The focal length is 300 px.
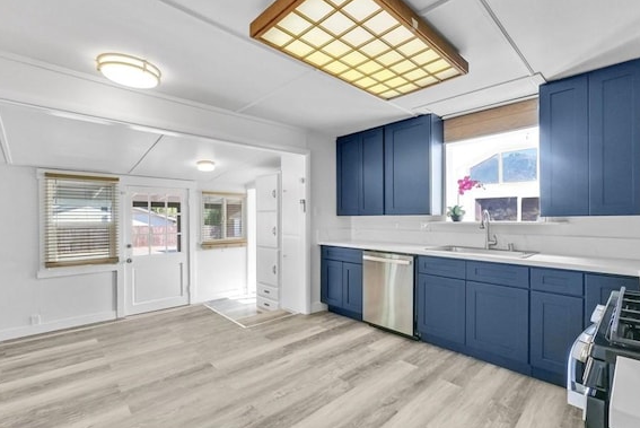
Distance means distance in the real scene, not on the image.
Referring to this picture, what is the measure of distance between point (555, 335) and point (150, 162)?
178 inches

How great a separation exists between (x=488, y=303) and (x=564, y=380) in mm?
687

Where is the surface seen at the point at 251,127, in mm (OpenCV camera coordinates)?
(-751, -958, 3375)

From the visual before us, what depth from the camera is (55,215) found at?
3.76 metres

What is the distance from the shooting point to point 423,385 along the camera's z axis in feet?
7.46

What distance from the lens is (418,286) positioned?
3.07 metres

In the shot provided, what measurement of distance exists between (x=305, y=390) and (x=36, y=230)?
364cm

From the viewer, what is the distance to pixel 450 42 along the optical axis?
6.30 feet

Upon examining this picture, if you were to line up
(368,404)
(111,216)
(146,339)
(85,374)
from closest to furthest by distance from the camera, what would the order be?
(368,404), (85,374), (146,339), (111,216)

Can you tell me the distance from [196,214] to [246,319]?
2.03m

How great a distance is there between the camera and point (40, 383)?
2468 millimetres

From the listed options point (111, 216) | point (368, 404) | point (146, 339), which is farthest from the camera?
point (111, 216)

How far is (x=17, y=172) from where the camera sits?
11.7 ft

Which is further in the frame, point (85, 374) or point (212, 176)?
point (212, 176)

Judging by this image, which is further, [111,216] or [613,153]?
[111,216]

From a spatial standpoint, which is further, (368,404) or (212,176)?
(212,176)

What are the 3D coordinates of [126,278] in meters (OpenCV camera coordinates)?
(-2.63, 0.88, 4.24)

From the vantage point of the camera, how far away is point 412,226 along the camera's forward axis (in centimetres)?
383

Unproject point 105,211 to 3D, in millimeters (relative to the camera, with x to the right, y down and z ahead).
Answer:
(-2822, -31, 4105)

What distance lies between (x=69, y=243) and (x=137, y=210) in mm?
867

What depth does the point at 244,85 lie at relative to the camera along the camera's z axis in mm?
2537

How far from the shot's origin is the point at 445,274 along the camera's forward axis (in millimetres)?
2850

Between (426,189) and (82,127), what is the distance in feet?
11.4
